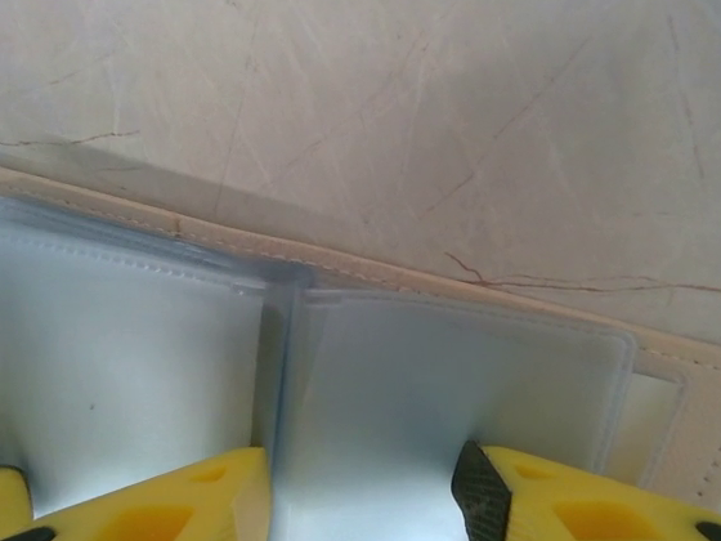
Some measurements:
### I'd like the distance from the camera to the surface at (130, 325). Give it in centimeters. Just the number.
9

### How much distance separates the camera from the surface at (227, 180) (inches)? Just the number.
4

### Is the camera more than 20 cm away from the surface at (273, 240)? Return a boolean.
False

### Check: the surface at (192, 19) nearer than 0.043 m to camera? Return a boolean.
False

